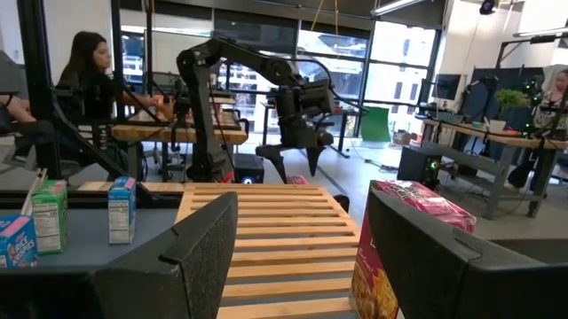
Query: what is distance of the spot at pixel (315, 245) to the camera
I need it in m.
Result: 0.365
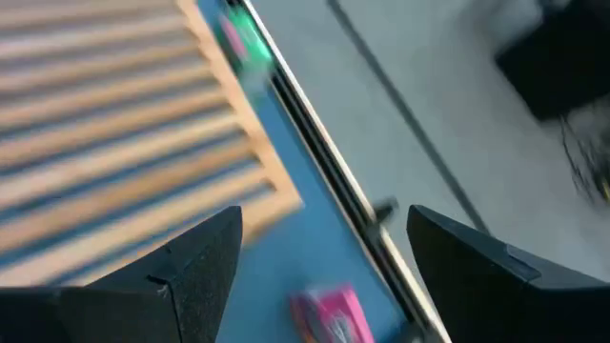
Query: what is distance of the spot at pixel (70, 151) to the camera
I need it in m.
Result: 0.219
